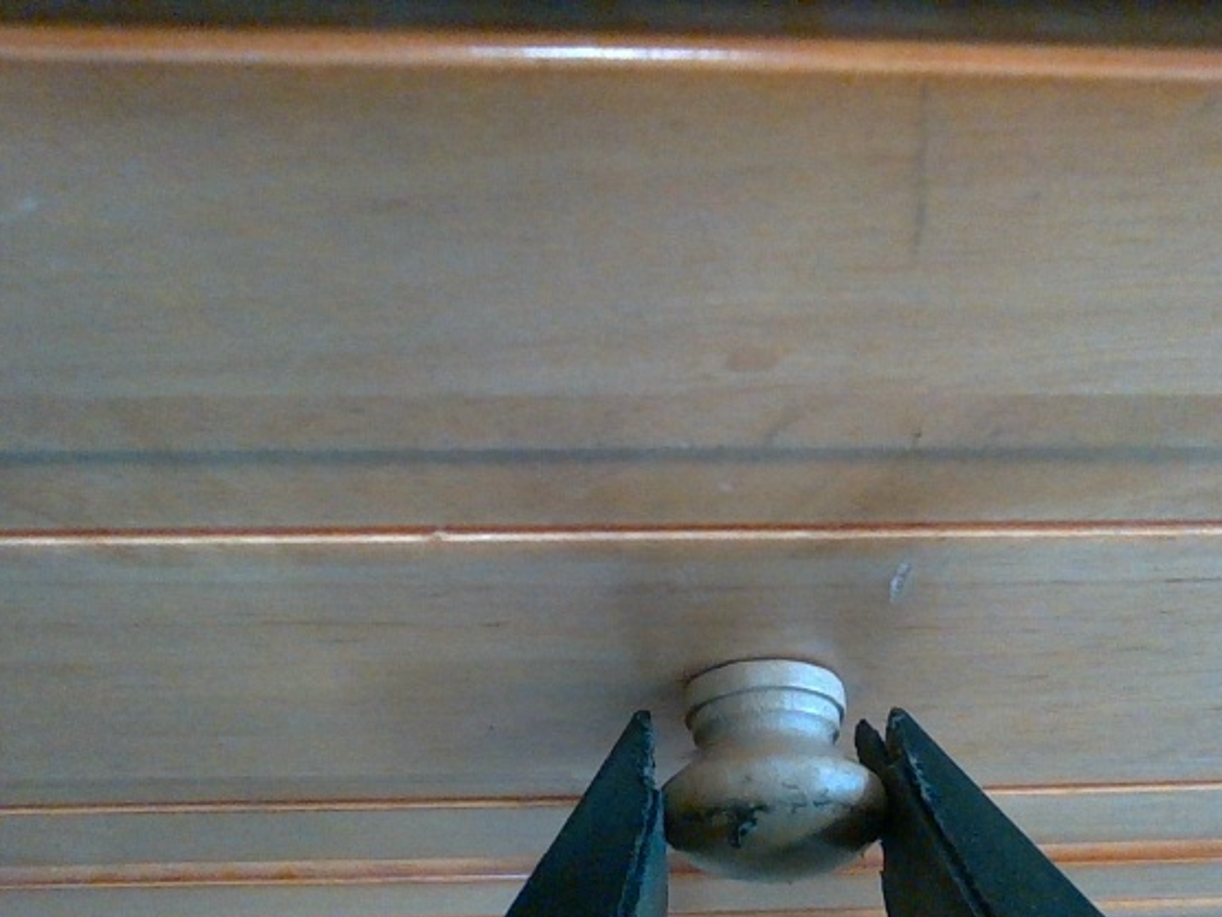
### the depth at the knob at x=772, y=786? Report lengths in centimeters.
Roughly 8.4 centimeters from the viewpoint.

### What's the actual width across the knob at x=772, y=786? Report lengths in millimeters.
Just about 19 millimeters.

